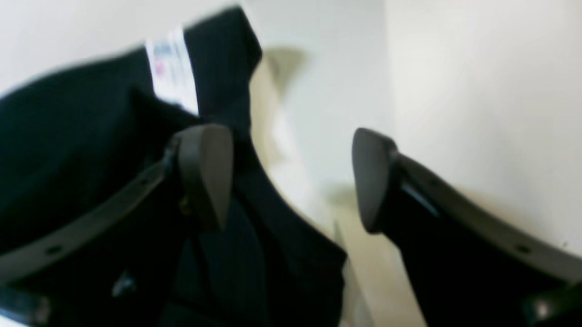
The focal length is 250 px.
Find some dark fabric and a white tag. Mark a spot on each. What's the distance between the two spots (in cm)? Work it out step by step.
Dark fabric: pixel (87, 126), depth ≈ 15.9 cm
White tag: pixel (170, 67), depth ≈ 16.9 cm
Difference across the image ≈ 6.4 cm
Depth difference = 16.9 − 15.9 = 1.0 cm
Distance = √(difference across the image² + depth difference²) = √(6.4² + 1.0²) = 6.5 cm
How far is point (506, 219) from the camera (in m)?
0.156
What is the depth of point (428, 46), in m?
0.199
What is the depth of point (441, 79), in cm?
18.9
